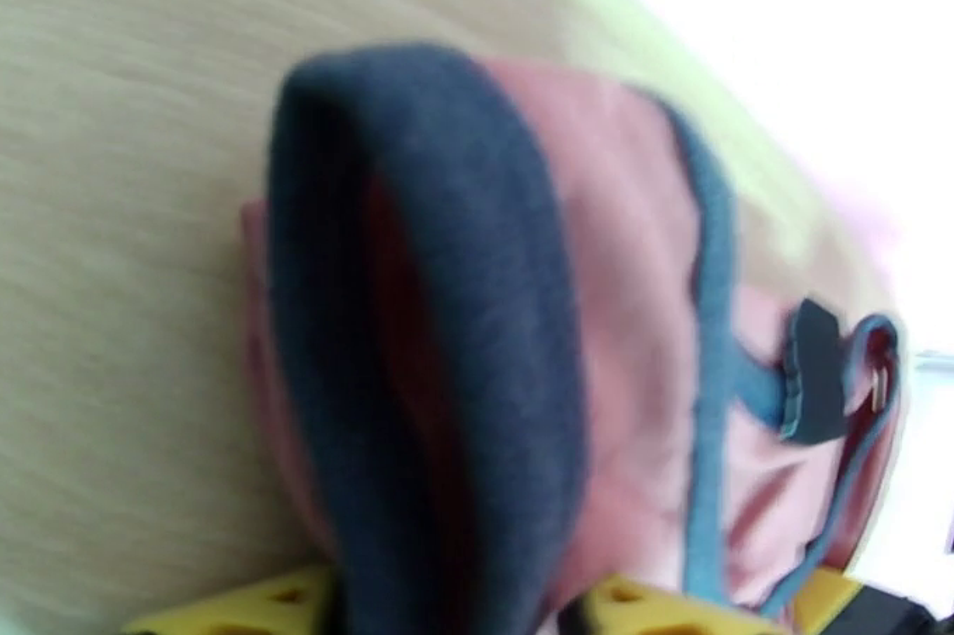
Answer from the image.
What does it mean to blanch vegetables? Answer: Boil briefly, then chill in ice water
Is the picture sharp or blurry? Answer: Blurry, especially up close
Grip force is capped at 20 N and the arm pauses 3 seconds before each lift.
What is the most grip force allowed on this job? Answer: 20 N
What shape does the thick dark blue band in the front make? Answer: A long, narrow loop
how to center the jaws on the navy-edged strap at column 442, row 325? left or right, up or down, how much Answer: 3 mm left, 58 mm up
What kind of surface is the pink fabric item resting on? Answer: It is resting on a light, wood-grained surface.
